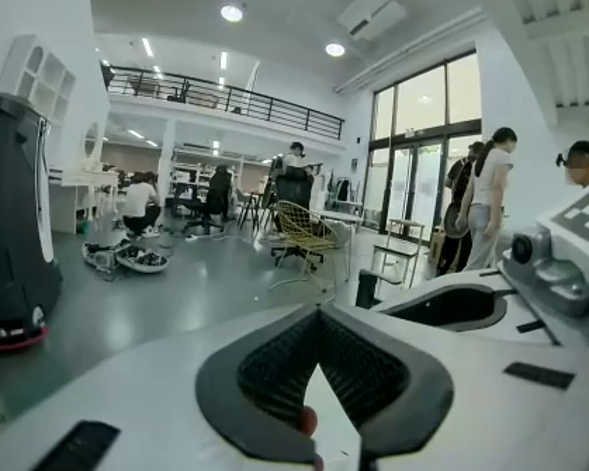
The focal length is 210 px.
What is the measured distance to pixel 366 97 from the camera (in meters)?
5.141

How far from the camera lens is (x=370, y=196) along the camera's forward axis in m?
5.513

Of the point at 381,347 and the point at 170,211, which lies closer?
the point at 381,347

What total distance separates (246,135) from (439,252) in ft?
16.552

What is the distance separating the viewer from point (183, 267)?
180.7cm

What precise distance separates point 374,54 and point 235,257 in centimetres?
580.3

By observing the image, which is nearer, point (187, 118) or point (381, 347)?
point (381, 347)

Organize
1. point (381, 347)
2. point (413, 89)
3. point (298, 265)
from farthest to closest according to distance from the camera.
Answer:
point (413, 89) → point (298, 265) → point (381, 347)

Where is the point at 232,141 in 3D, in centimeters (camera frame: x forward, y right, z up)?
(530.4, -172.0, 251.3)

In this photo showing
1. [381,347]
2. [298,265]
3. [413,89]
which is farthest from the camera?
[413,89]

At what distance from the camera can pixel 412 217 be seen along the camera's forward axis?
4.324 m

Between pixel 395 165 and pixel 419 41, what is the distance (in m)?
2.919

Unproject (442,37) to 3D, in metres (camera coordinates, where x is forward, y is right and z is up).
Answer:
(2.482, 2.894, 3.838)

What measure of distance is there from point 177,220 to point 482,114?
18.259ft

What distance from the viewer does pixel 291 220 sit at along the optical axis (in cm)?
181.2

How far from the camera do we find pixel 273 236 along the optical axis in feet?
11.349

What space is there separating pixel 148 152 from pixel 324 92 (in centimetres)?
544.1

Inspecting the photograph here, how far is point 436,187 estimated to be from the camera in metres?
3.731

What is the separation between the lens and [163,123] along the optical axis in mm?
4274

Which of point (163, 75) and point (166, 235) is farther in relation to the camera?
point (163, 75)

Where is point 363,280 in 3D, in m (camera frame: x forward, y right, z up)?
(0.447, 0.147, -0.100)

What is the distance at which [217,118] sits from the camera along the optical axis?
14.918 ft

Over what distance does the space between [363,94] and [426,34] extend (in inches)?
105.80
